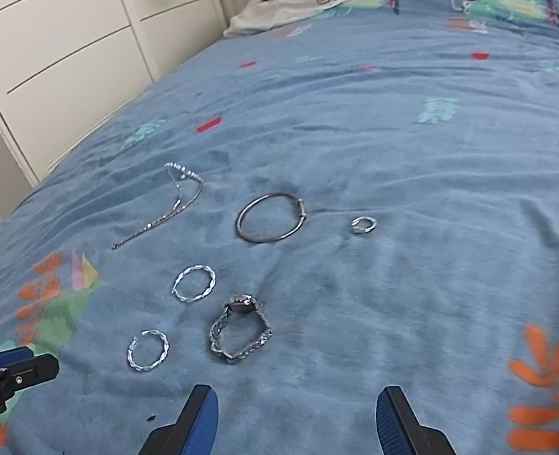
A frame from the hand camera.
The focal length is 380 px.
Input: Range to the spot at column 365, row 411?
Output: Estimated at 20.4 centimeters.
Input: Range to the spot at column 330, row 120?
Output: Estimated at 50.5 centimeters.
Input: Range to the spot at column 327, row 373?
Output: Estimated at 23.2 centimeters.
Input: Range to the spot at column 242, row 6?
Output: Estimated at 188.7 centimeters.
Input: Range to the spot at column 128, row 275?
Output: Estimated at 37.1 centimeters.
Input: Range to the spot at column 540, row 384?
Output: Estimated at 17.9 centimeters.
